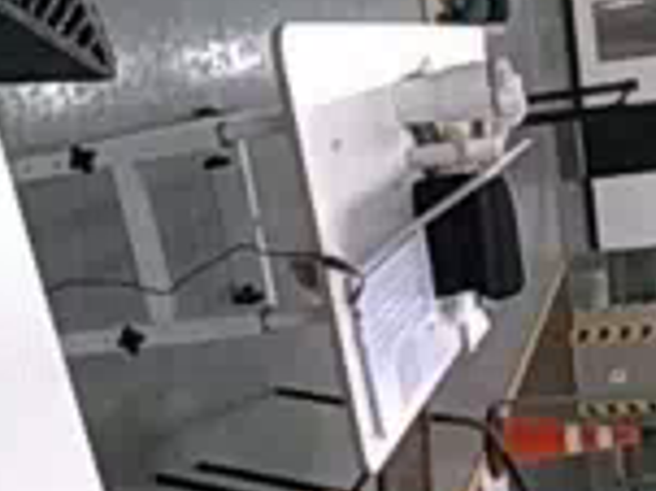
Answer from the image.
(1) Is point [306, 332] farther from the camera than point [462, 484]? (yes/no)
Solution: No
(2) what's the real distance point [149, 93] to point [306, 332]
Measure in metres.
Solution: 0.95
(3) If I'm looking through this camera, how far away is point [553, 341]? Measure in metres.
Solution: 7.76
